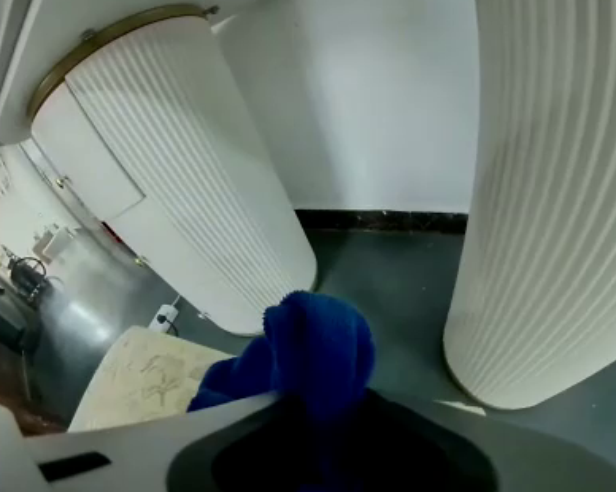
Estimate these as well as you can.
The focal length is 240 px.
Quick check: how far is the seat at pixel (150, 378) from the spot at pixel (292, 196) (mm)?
The segment joining the seat at pixel (150, 378) and the spot at pixel (292, 196) has a length of 787 millimetres.
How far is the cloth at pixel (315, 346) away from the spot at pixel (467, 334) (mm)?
The 3D distance between the cloth at pixel (315, 346) and the spot at pixel (467, 334) comes to 350 millimetres.
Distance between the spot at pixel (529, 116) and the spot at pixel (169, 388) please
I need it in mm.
The straight-line distance between the spot at pixel (529, 116) and the spot at pixel (169, 388) is 327 millimetres.
